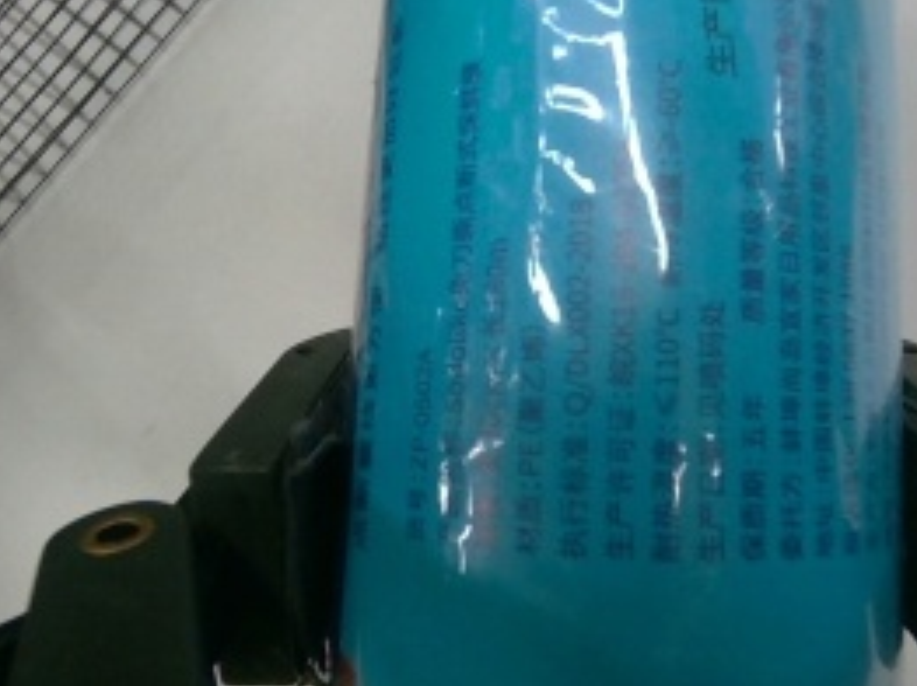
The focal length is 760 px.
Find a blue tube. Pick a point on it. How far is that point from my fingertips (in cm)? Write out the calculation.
Where the fingertips would meet: pixel (594, 379), depth ≈ 11.2 cm
Blue tube: pixel (621, 575), depth ≈ 6.2 cm
Ahead = object depth − fingertip depth = 6.2 − 11.2 = -5.0 cm
Right of the fingertips ≈ -0.2 cm
Down from the fingertips ≈ 1.3 cm
Straight-line distance = √(ahead² + right² + down²) = √((-5.0)² + (-0.2)² + 1.3²) = 5.2 cm
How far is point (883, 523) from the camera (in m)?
0.071
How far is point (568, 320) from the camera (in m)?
0.063
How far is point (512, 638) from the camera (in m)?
0.062
